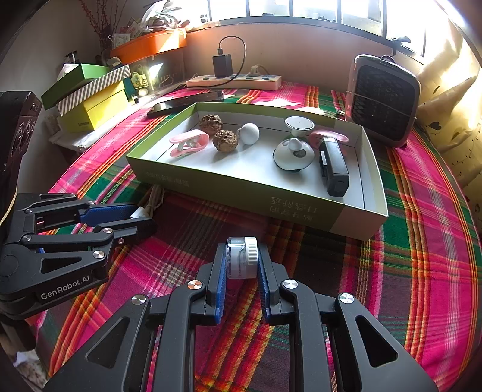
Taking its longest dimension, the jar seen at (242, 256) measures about 2.6 cm.
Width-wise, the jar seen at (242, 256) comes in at 1.8 cm.
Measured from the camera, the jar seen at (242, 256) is 10.4 cm away.
